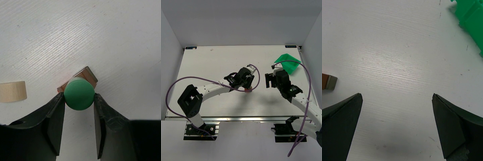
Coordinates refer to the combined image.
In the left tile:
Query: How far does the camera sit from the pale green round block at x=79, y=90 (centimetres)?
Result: I'd say 13.6 centimetres.
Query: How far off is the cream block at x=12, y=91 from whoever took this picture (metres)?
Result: About 0.227 metres.
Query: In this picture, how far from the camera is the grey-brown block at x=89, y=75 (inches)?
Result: Estimated at 8.3 inches.
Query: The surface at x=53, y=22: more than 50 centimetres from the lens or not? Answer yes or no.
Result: No
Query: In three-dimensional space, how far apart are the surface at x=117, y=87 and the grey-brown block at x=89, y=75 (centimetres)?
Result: About 6.9 centimetres, straight-line.
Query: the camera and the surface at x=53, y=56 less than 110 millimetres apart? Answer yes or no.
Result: No
